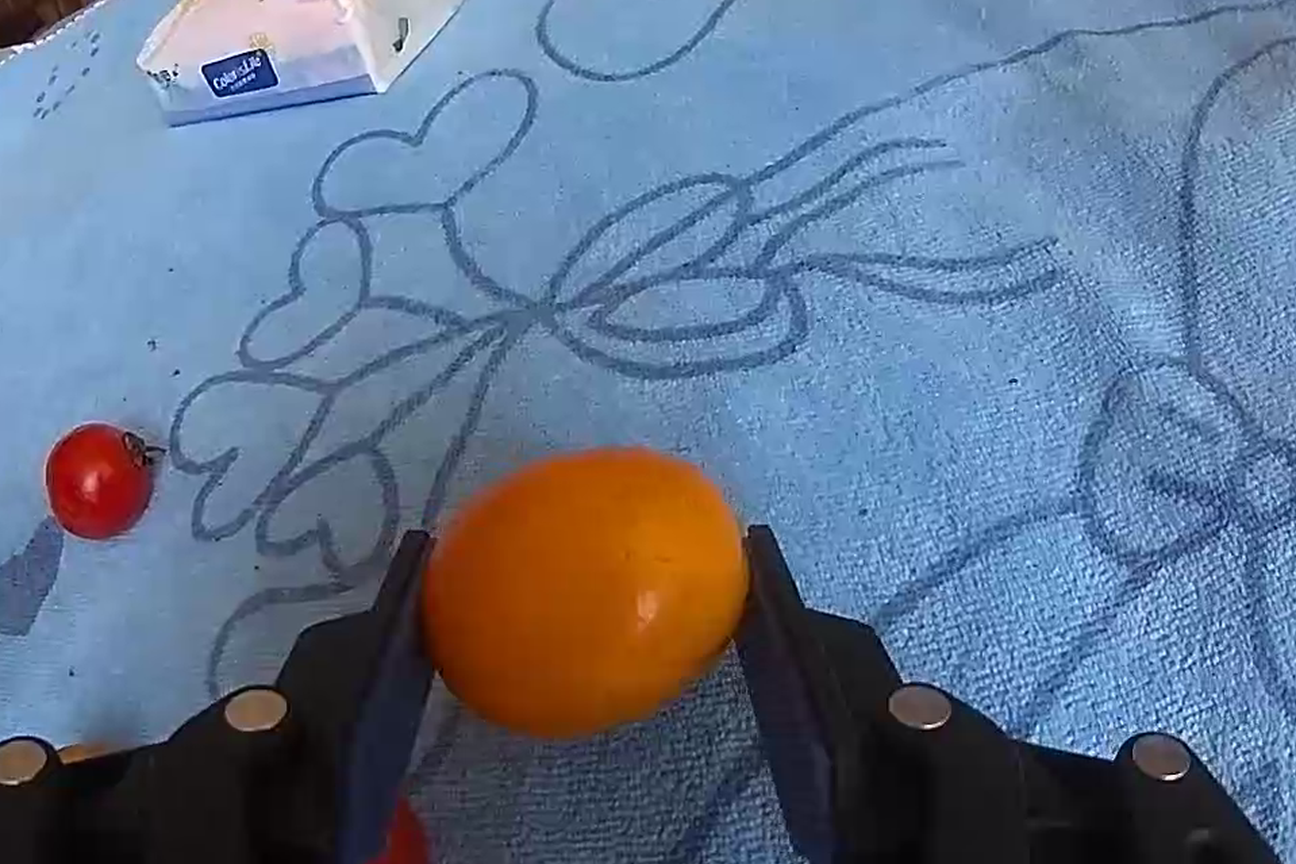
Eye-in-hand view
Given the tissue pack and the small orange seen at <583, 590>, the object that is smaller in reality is the small orange.
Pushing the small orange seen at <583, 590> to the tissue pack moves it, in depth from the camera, farther
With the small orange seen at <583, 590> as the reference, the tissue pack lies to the left in the picture.
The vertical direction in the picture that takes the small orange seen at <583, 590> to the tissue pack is up.
